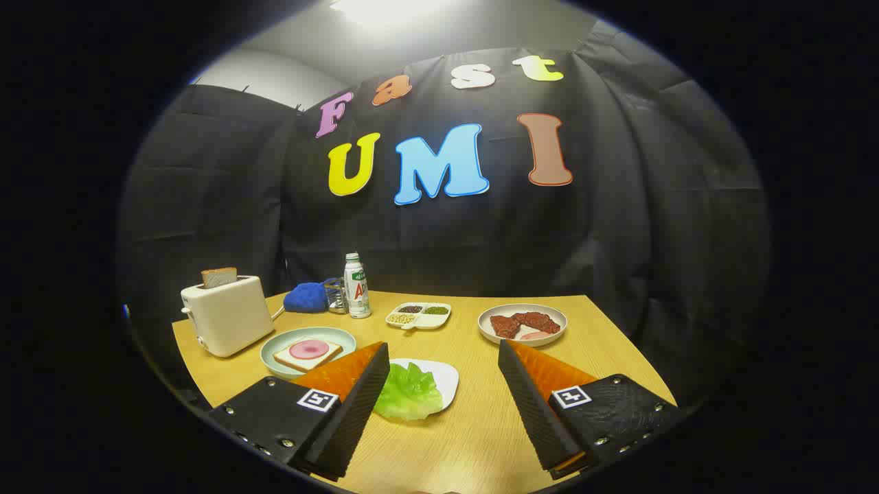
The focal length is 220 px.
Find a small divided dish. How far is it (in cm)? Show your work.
Pixel: (418, 316)
Edge pixels: (386, 315), (449, 315)
Span in pixels = 449 - 386 = 63 px
True span: about 16.5 cm
Depth = focal length * true span / span in pixels = 220 * 16.5 / 63 = 57.6 cm
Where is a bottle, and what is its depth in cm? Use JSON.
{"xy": [356, 287], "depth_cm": 57.3}
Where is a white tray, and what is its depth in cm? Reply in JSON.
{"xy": [443, 379], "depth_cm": 30.3}
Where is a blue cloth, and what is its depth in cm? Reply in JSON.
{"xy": [305, 297], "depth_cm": 58.7}
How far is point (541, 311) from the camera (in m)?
0.524
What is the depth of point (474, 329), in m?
0.498
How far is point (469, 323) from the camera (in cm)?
53.7
